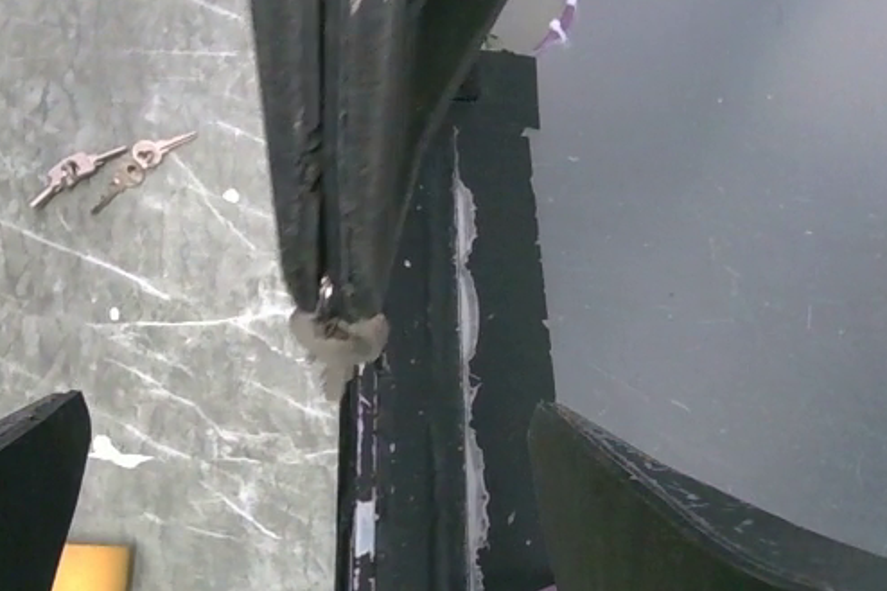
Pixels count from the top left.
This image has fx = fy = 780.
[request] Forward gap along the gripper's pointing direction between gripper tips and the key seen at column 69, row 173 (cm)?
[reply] about 29.8 centimeters
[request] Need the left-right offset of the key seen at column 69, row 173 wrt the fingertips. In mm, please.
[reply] 166 millimeters left
